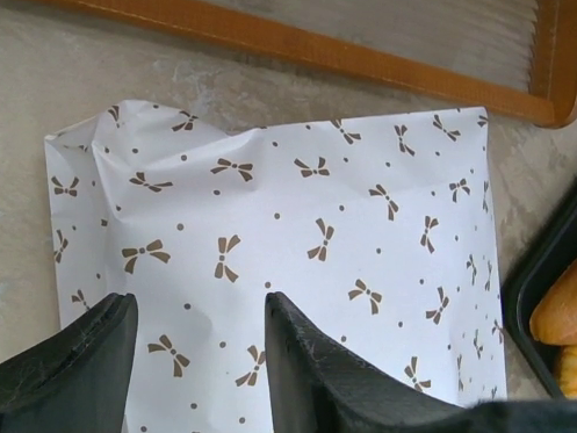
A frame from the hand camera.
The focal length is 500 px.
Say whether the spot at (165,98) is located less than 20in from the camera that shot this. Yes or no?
Yes.
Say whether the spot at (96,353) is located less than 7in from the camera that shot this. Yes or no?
Yes.
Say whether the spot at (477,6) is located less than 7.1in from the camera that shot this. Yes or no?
No.
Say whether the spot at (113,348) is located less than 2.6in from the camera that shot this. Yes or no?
No.
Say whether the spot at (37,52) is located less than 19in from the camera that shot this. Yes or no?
Yes.
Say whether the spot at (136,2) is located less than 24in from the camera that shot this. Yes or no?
Yes.
